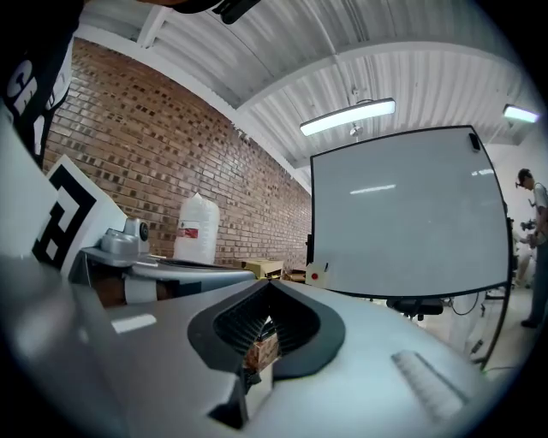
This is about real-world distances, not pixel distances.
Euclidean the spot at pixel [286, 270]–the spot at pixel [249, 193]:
1.429 m.
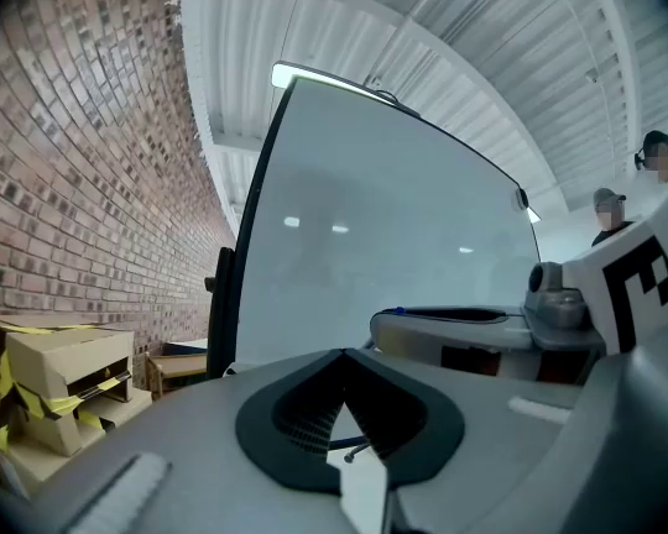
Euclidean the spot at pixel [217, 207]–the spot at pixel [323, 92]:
2.394 m.
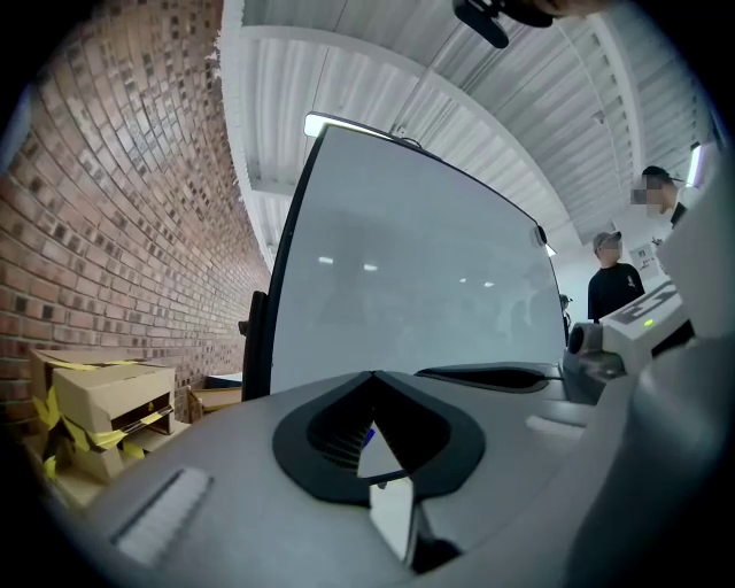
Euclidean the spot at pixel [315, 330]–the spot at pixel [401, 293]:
0.173 m.
